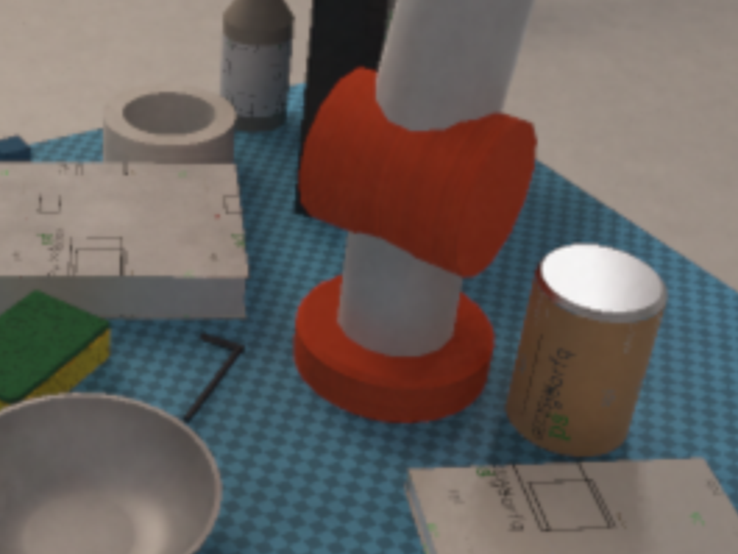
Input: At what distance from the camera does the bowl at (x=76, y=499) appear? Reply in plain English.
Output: In camera coordinates, the bowl at (x=76, y=499) has a depth of 708 mm.
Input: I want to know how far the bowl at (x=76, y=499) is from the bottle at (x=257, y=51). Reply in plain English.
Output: Straight-line distance, the bowl at (x=76, y=499) to the bottle at (x=257, y=51): 476 mm.
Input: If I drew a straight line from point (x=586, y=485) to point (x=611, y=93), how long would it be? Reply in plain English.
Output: The Euclidean distance from point (x=586, y=485) to point (x=611, y=93) measures 2100 mm.
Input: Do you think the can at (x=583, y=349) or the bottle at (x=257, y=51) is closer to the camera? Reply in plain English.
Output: Of the can at (x=583, y=349) and the bottle at (x=257, y=51), the one in front from the camera's view is the can.
